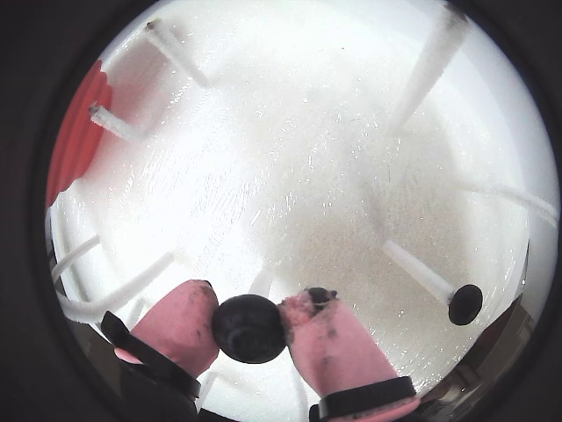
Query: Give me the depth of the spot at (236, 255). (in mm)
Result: About 166 millimetres.
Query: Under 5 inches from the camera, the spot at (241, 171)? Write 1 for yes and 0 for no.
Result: 0
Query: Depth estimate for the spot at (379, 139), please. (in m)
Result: About 0.169 metres.
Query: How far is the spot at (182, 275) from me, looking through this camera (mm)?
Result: About 165 millimetres.
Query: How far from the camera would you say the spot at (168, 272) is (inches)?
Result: About 6.5 inches.
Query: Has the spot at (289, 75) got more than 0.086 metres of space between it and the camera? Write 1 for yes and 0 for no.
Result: 1
